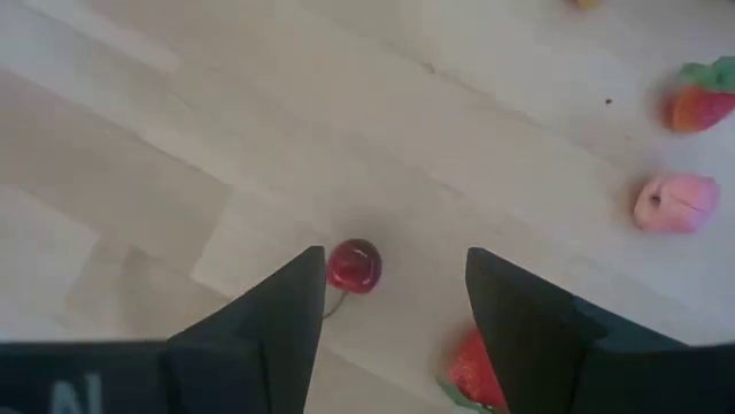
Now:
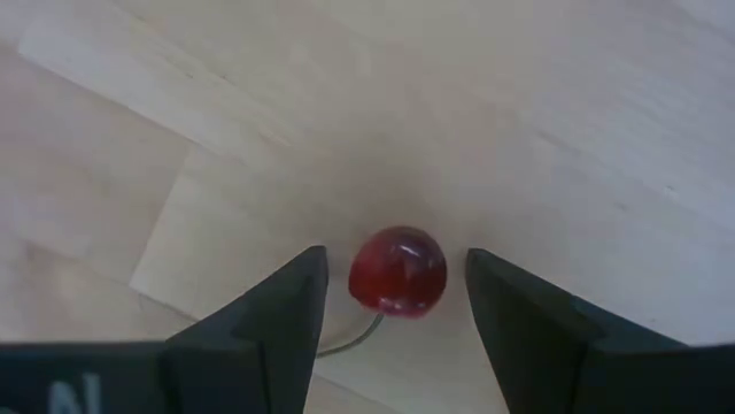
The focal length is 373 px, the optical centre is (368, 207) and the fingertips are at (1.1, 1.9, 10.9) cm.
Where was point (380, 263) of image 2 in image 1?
[344, 260]
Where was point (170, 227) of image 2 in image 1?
[219, 241]
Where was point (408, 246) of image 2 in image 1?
[360, 250]
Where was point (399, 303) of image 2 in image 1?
[355, 281]
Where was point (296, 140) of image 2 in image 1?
[297, 190]
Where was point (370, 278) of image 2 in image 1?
[338, 270]
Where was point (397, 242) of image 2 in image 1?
[354, 248]
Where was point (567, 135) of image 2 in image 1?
[459, 186]
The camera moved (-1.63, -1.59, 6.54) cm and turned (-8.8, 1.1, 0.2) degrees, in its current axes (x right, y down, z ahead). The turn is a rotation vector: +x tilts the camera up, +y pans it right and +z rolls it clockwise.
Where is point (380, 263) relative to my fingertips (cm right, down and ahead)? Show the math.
In image 1: (344, 260)
Lens distortion: small
Without the rotation = (344, 260) rotated by (8.8, -1.1, -0.2) degrees = (337, 202)
Parallax in y = 202 - 263 = -61 px
Pixels from centre = 202 - 207 = -5 px
Depth = (focal length * move down - pixels from centre * move ahead) / parallax = (373 * (-1.59) - (-5) * 6.54) / (-61) = (-593.07 - (-32.7)) / (-61) = -560.37 / (-61) = 9.2 cm
Right of the camera = (x - centre x) * depth / focal length = (380 - 368) * 9.2 / 373 = 0.3 cm
Down from the camera = (y - centre y) * depth / focal length = (263 - 207) * 9.2 / 373 = 1.4 cm
From the fingertips = (right, down, depth) - fingertips = (0.3, 1.4, 9.2) - (1.1, 1.9, 10.9) = (-0.8, -0.5, -1.7) cm
Between the fingers? maybe
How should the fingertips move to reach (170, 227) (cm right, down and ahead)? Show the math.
In image 1: (219, 241)
Lens distortion: small
Without the rotation = (219, 241) rotated by (8.8, -1.1, -0.2) degrees = (211, 184)
Parallax in y = 184 - 227 = -43 px
Pixels from centre = 184 - 207 = -23 px
Depth = (focal length * move down - pixels from centre * move ahead) / parallax = (373 * (-1.59) - (-23) * 6.54) / (-43) = (-593.07 - (-150.42)) / (-43) = -442.65 / (-43) = 10.3 cm
Right of the camera = (x - centre x) * depth / focal length = (170 - 368) * 10.3 / 373 = -5.5 cm
Down from the camera = (y - centre y) * depth / focal length = (227 - 207) * 10.3 / 373 = 0.6 cm
From the fingertips = (right, down, depth) - fingertips = (-5.5, 0.6, 10.3) - (1.1, 1.9, 10.9) = (-6.6, -1.3, -0.6) cm
Between the fingers? no
